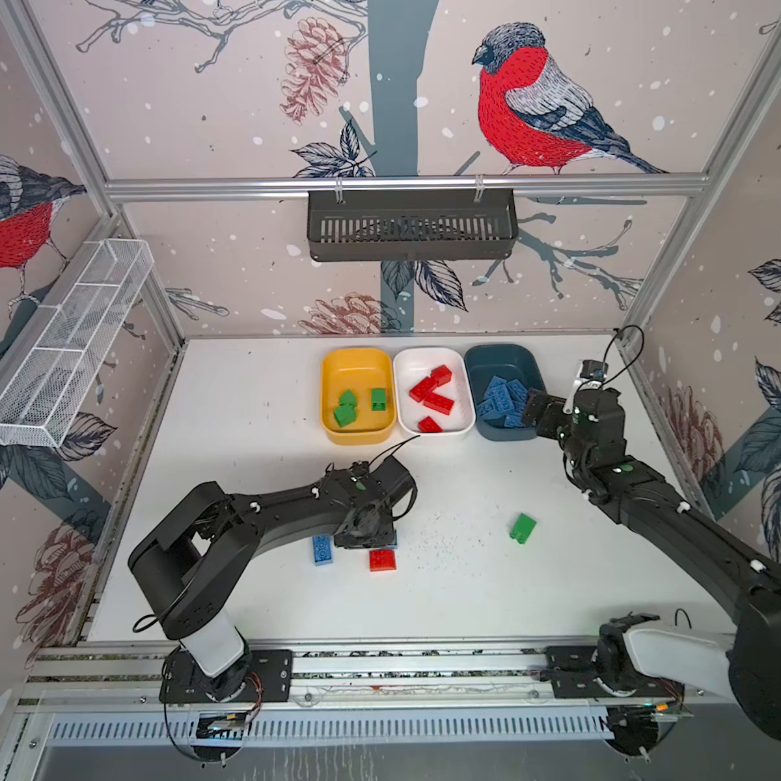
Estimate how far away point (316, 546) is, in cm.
86.8
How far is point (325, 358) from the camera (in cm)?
110.2
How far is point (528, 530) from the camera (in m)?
0.873
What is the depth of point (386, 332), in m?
1.268
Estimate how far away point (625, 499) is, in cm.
59.1
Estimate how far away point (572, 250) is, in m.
1.092
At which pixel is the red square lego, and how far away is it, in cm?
(441, 375), 111.5 cm
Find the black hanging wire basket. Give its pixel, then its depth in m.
(474, 230), 1.078 m
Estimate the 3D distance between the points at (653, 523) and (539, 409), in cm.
26.3
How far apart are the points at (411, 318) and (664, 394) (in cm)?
63.5
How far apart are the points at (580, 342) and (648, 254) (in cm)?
25.4
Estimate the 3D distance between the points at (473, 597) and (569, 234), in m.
0.794
